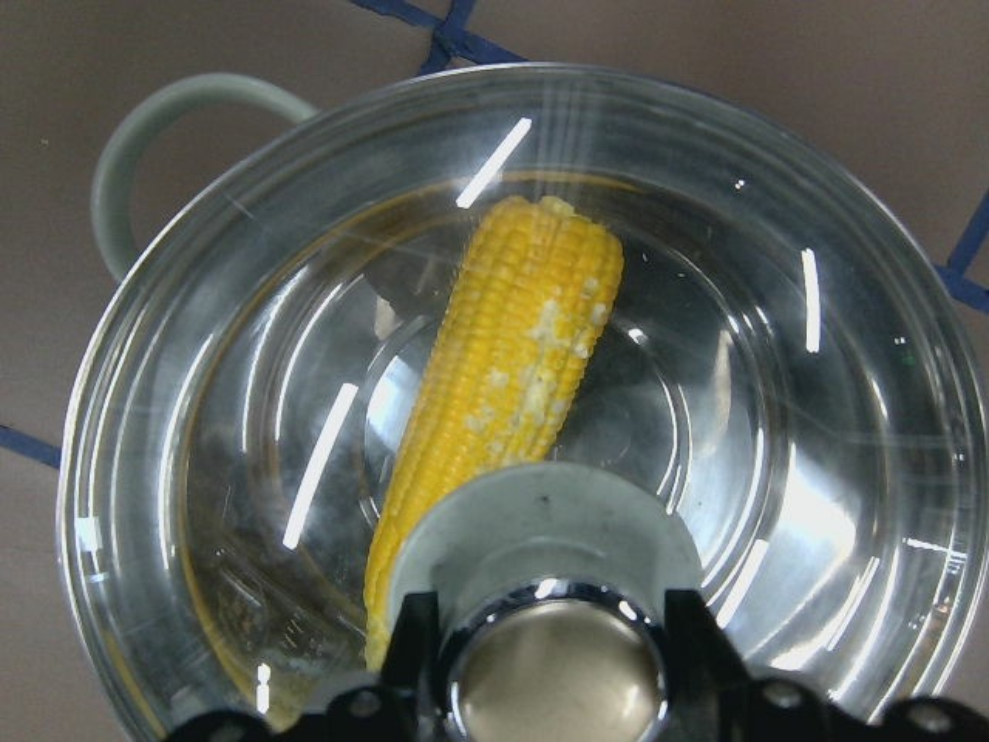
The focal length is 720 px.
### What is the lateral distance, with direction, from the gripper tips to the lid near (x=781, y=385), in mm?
81 mm right

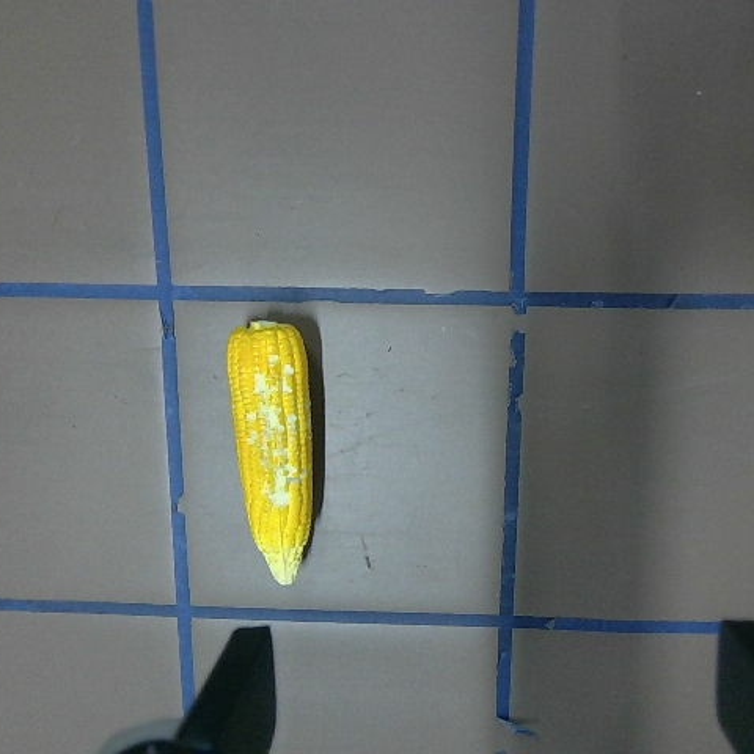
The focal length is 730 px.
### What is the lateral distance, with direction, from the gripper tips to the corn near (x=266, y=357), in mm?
118 mm left

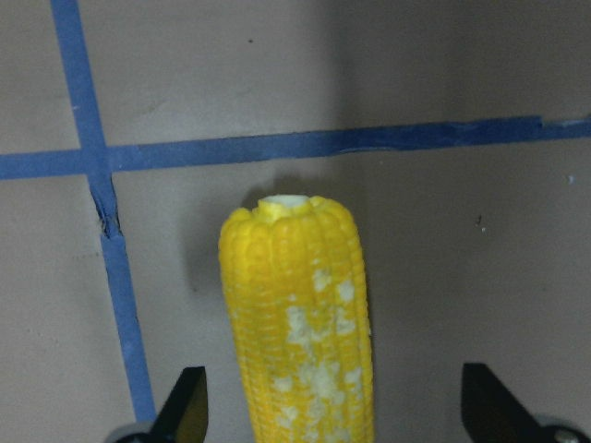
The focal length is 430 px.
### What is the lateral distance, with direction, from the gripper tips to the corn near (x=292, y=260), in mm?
14 mm left

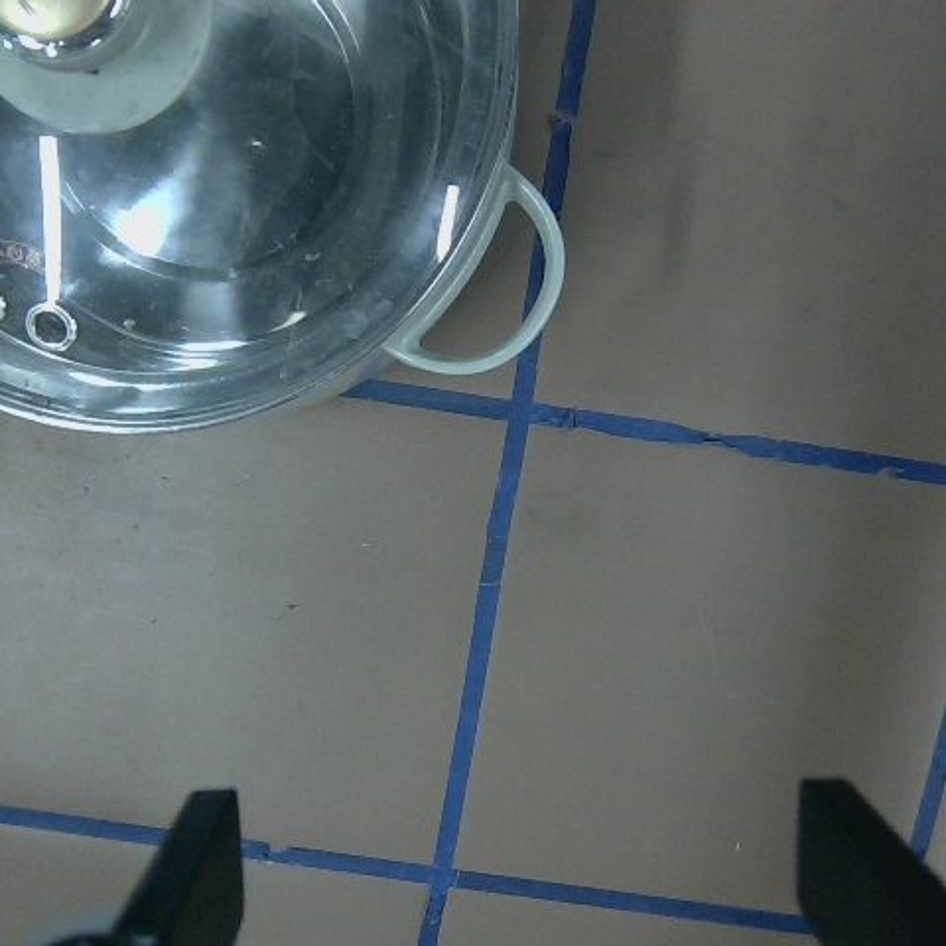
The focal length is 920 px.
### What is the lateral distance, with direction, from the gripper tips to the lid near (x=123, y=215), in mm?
147 mm left

